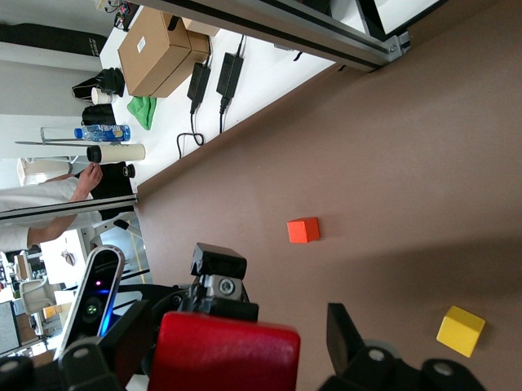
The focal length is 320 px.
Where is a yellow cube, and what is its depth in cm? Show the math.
Position in the image: (460, 331)
Edge pixels: (451, 348), (469, 312)
Apparent size = √((469 - 451)² + (348 - 312)²) = 40 px
True size ≈ 6.7 cm
Depth = focal length · true size / apparent size = 320 · 6.7 / 40 = 53.6 cm
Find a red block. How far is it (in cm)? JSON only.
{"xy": [224, 358], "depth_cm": 13.9}
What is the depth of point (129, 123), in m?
1.371
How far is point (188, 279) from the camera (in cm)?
118.8
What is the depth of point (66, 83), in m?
2.467
